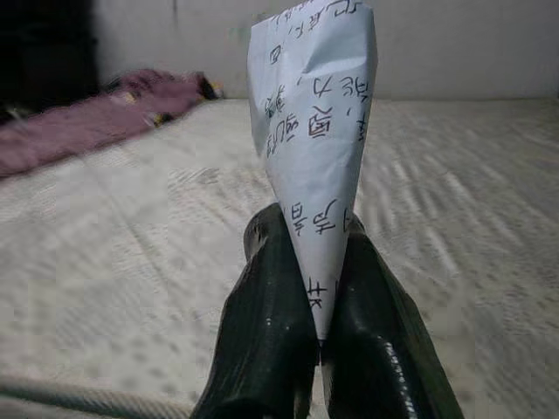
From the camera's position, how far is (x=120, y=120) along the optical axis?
1.002 m

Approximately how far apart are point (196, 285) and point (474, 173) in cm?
48.8

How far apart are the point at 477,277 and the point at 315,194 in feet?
1.039

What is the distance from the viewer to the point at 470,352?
243 millimetres

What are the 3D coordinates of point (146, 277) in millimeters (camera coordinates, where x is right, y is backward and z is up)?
(-123, -332, -66)

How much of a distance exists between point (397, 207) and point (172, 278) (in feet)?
0.970

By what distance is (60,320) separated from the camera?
0.915 ft

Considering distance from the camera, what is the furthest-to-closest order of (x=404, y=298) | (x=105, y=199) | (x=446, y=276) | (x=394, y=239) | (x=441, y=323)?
(x=105, y=199) > (x=394, y=239) > (x=446, y=276) > (x=441, y=323) > (x=404, y=298)

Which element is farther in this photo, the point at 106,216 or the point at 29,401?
the point at 106,216

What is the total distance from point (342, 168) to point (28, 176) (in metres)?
0.723

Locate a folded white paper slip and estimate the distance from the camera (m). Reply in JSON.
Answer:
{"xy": [320, 114], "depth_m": 0.067}

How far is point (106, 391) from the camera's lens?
8.76 inches

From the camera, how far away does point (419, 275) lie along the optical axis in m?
0.324

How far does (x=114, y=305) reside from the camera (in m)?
0.295

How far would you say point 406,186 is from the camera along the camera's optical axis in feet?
1.747

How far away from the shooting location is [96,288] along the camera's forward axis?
31.6 centimetres

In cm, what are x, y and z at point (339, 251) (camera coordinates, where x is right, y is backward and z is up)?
(1.1, -6.2, -0.8)

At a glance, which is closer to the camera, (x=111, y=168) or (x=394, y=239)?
(x=394, y=239)
